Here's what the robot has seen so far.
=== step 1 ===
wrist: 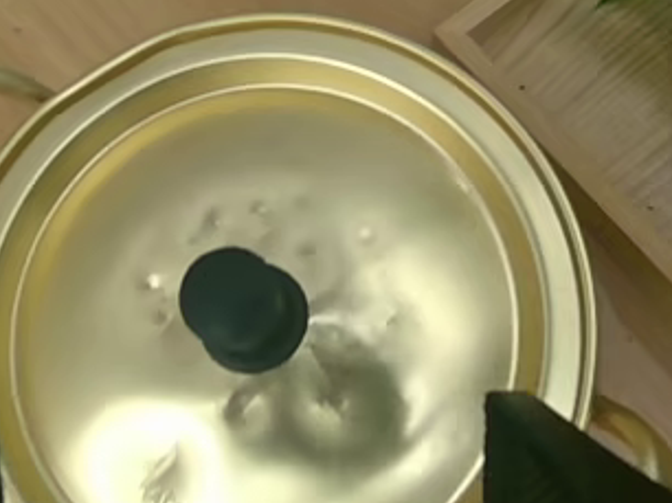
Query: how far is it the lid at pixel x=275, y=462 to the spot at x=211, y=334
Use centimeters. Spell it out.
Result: Four centimetres.
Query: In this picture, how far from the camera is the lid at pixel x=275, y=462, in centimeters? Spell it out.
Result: Twenty-one centimetres.
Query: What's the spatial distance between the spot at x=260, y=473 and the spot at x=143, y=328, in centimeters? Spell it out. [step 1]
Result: Five centimetres.
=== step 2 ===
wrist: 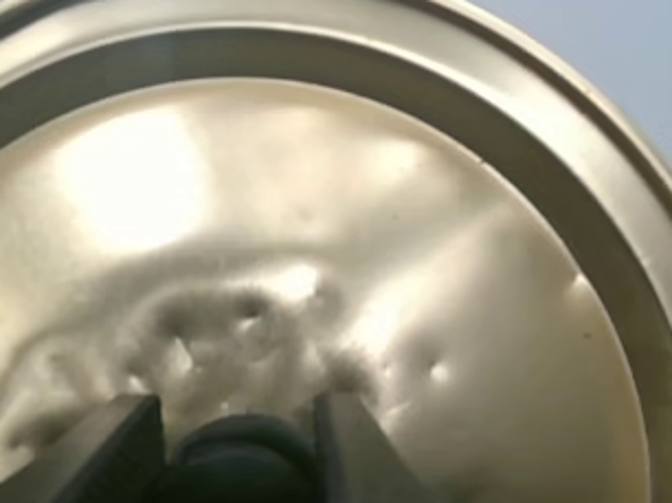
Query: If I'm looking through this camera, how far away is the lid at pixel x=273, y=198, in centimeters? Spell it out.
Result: Fifteen centimetres.
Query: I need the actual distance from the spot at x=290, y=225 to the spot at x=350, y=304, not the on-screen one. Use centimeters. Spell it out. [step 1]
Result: Three centimetres.
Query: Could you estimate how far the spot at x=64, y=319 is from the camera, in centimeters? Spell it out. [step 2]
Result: Fourteen centimetres.
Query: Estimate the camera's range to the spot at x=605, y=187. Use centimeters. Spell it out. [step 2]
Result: Fifteen centimetres.
